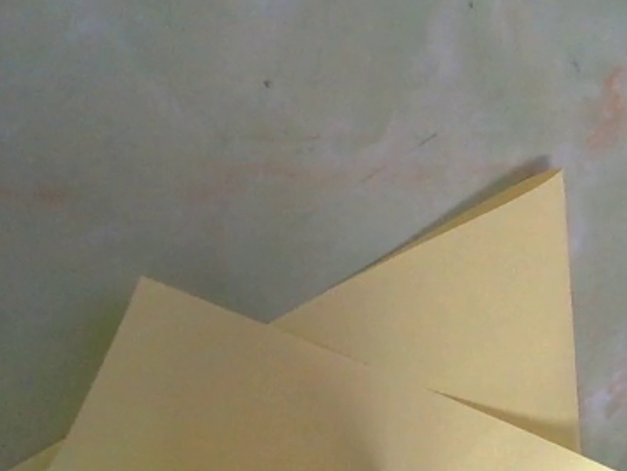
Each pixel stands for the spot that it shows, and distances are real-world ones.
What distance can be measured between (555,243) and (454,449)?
37 millimetres

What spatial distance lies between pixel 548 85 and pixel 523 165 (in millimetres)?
13

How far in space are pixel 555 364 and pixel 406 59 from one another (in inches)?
2.43

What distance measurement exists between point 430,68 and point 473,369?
0.044 m

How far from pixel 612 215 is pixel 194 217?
0.271ft

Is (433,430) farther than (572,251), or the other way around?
(572,251)

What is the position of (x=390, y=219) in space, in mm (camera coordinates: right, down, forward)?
(10, -2, 84)

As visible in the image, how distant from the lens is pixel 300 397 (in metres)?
0.078

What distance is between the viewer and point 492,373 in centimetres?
10.2

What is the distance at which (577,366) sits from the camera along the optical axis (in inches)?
4.73

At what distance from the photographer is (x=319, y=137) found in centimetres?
7.6

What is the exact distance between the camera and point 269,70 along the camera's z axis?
7.1cm

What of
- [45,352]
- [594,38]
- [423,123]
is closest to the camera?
[45,352]

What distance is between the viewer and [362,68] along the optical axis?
7.8 cm

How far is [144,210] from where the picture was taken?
65 millimetres

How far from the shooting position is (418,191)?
87 millimetres

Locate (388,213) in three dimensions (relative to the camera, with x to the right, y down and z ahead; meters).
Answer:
(0.009, -0.003, 0.084)

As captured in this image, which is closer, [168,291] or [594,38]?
[168,291]

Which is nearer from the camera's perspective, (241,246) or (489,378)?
(241,246)

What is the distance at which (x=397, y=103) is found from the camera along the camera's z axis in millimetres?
82

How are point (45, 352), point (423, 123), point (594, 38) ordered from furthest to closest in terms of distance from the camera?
1. point (594, 38)
2. point (423, 123)
3. point (45, 352)

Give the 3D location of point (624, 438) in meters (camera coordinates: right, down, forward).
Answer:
(0.067, 0.044, 0.138)

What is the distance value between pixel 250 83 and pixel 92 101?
0.016 m
